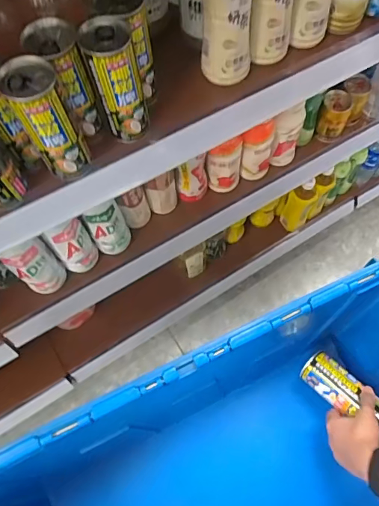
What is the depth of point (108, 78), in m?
0.45
